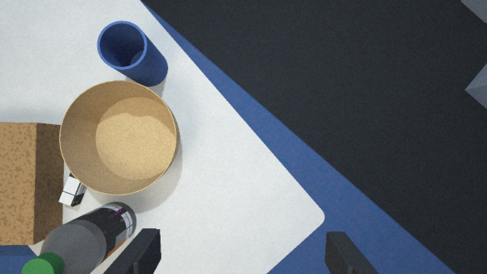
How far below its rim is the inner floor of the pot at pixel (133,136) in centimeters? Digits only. 6.0
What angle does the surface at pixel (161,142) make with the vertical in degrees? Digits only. 90
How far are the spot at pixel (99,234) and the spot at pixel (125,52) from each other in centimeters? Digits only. 24.5
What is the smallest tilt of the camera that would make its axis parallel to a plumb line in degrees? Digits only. 2
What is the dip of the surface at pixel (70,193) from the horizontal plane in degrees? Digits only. 0
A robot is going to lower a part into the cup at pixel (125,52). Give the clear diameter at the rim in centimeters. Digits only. 5.3
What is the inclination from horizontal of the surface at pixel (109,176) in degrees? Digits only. 78
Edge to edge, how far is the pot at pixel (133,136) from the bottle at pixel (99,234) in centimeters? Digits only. 2.8
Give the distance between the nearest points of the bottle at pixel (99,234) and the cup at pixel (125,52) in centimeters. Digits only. 18.4
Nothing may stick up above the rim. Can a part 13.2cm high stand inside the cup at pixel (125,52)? Nope
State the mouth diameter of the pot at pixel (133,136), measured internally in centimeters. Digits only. 14.7
